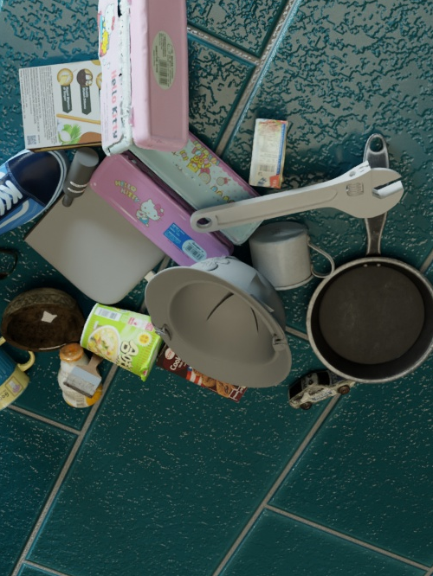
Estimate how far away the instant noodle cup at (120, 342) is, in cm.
116.5
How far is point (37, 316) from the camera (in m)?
1.14
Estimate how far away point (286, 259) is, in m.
1.04
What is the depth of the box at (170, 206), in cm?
105.1
